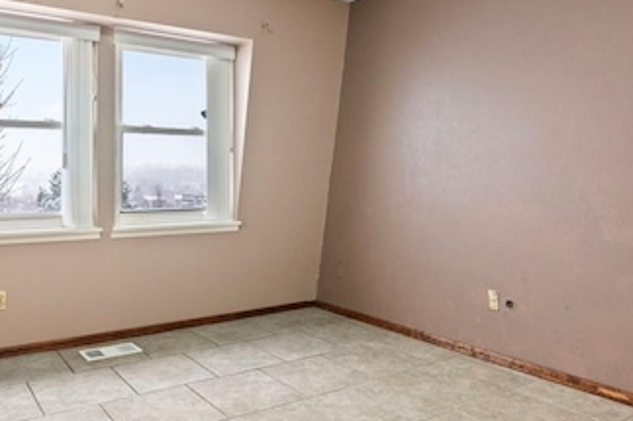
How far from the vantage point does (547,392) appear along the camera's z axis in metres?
3.18

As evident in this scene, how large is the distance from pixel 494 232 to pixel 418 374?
102cm

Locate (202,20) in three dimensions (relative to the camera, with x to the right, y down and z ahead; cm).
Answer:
(-83, -137, 371)

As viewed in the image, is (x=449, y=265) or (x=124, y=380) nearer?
(x=124, y=380)

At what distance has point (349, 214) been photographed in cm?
450

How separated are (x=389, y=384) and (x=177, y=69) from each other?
8.47ft

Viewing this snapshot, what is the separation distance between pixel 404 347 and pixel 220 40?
255cm

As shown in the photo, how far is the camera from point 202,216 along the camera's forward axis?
13.6 feet

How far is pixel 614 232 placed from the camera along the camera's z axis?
3.12m

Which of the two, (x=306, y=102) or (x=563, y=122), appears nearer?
(x=563, y=122)

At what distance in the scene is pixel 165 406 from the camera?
8.61ft

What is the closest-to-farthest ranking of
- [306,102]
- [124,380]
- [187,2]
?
[124,380] < [187,2] < [306,102]

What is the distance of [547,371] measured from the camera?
3375 millimetres

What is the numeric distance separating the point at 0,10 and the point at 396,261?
126 inches

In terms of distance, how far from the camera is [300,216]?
4569 mm

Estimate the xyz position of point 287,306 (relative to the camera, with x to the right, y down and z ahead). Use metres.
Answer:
(-0.28, 0.80, 4.59)

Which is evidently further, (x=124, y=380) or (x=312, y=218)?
(x=312, y=218)

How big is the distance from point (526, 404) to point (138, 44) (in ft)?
10.5

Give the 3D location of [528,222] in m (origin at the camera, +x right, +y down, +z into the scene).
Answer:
(1.21, 0.06, 3.47)

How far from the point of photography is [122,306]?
360cm

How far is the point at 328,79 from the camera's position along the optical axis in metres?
4.52

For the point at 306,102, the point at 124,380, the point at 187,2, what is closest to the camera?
the point at 124,380

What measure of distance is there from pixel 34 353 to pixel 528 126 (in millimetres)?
3331
